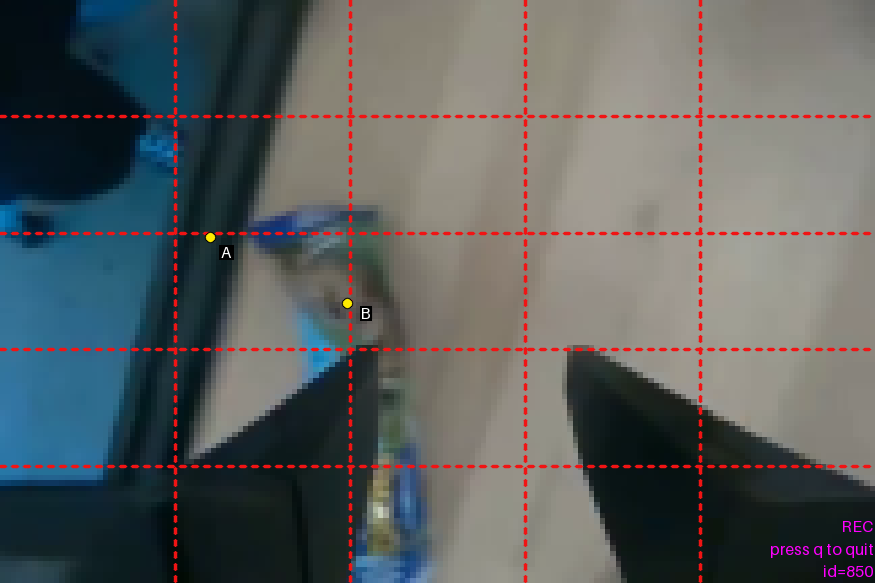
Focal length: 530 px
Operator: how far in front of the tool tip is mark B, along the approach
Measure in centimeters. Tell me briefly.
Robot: 5.4 centimeters.
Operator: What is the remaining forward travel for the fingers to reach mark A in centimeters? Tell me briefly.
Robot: 7.3 centimeters ahead.
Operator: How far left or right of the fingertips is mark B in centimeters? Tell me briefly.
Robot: That's 3.6 centimeters to the left.
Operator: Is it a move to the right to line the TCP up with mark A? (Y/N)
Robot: N
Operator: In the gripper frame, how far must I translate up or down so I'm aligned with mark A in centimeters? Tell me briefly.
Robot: 0.9 centimeters up in the tool frame.
